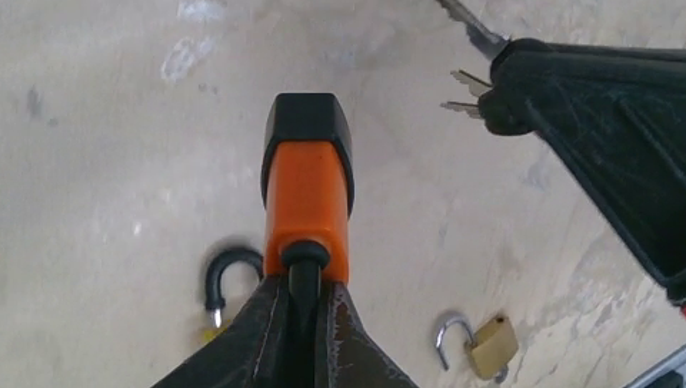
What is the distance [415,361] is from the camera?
398 millimetres

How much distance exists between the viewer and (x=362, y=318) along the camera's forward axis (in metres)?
0.36

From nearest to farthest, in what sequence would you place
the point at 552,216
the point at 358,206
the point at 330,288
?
the point at 330,288 < the point at 358,206 < the point at 552,216

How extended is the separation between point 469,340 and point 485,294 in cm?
3.4

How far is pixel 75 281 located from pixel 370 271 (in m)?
0.16

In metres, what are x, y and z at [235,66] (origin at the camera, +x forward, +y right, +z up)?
(0.276, -0.049, 0.057)

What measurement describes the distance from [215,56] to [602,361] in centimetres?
42.3

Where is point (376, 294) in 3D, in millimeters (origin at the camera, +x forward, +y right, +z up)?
(363, 20, -59)

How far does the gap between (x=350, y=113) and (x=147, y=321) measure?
14.2 cm

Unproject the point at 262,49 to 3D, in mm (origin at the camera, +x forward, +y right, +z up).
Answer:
(280, -37, 66)

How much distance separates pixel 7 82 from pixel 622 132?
21.7 cm

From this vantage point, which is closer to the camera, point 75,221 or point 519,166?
point 75,221

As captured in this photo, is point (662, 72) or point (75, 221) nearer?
point (662, 72)

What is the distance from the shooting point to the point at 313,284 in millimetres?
129

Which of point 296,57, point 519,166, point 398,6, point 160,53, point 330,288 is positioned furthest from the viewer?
point 519,166

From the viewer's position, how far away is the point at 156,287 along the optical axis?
28.9cm

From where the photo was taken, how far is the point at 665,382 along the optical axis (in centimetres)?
57.3

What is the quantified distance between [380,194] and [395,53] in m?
0.08

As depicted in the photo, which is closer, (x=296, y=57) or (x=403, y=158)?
(x=296, y=57)

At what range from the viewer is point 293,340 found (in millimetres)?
118

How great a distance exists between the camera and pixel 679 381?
58.1cm

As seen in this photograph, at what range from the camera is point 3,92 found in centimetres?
23.2

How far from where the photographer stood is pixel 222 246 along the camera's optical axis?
0.30 metres
